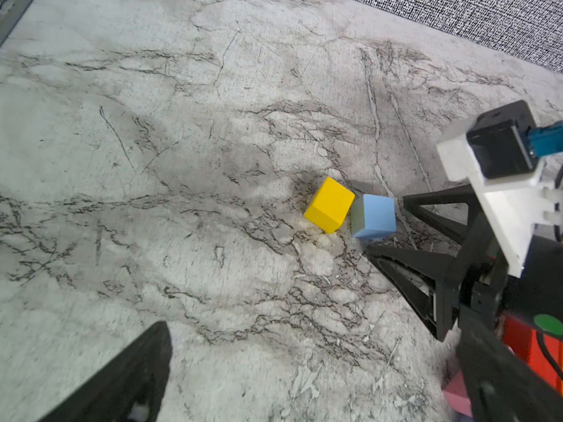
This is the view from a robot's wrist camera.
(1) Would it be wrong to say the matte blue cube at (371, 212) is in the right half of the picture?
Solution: No
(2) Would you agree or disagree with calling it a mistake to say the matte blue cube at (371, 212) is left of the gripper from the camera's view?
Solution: Agree
